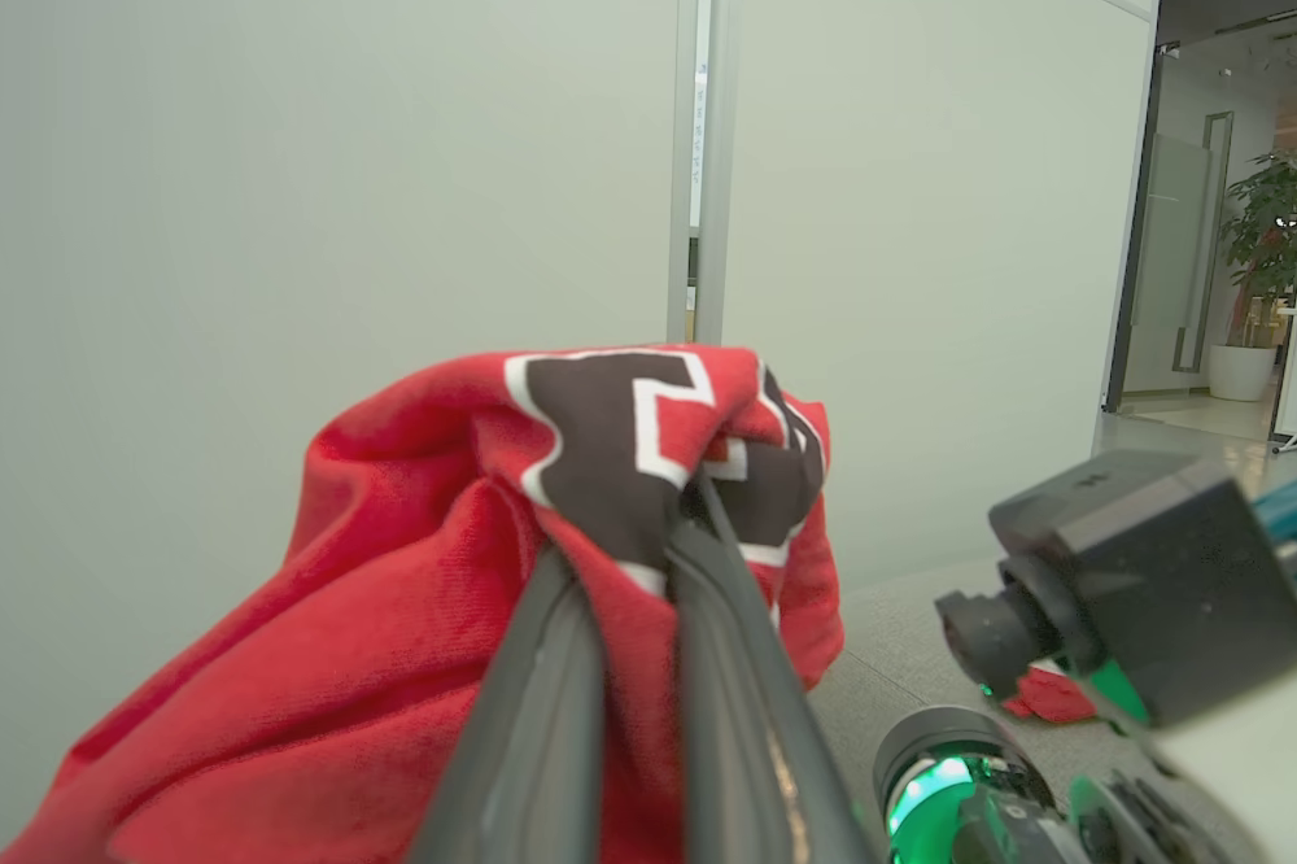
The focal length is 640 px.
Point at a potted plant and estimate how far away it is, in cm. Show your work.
Location: (1262, 234)
Endpoints: (1237, 400), (1274, 154)
Span in pixels = √((1274 − 1237)² + (400 − 154)²) = 249 px
Real span ≈ 154.1 cm
Distance = focal length × real span / span in pixels = 640 × 154.1 / 249 = 396.1 cm
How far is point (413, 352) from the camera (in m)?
0.711
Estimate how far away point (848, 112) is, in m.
0.896
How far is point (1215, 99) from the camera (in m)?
3.533
